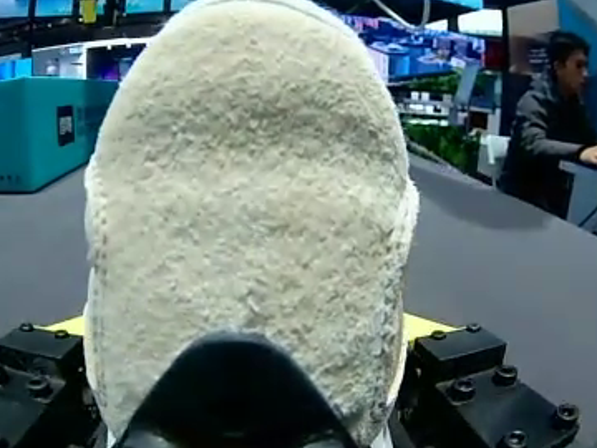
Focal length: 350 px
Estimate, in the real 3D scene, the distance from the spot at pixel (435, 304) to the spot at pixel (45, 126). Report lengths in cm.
Close to 45.1 centimeters.
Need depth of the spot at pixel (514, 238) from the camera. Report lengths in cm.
The spot at pixel (514, 238) sits about 27.5 centimeters away.
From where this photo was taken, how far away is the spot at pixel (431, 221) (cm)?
That's 31.3 centimeters.
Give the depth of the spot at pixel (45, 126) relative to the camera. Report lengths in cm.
That's 34.1 centimeters.
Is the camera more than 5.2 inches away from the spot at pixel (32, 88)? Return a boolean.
true
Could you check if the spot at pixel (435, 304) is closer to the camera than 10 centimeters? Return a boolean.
false
